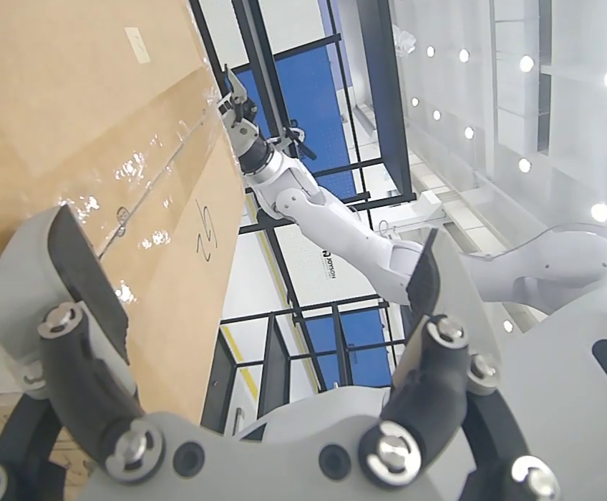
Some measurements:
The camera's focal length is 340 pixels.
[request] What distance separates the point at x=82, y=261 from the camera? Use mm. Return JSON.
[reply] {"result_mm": 88}
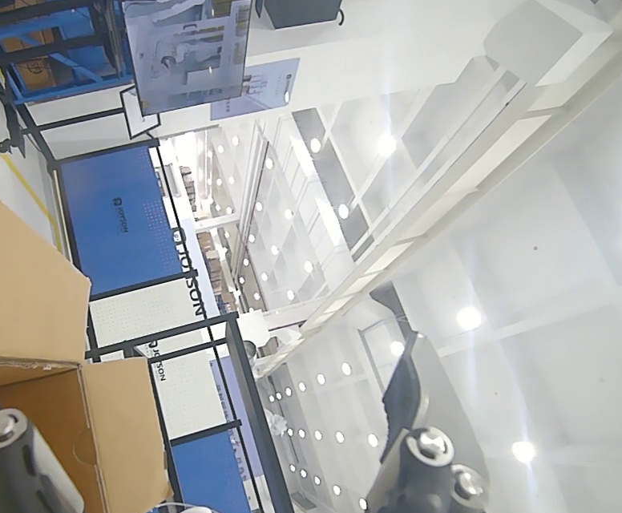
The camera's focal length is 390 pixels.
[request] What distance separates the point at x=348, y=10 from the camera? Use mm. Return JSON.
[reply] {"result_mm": 3788}
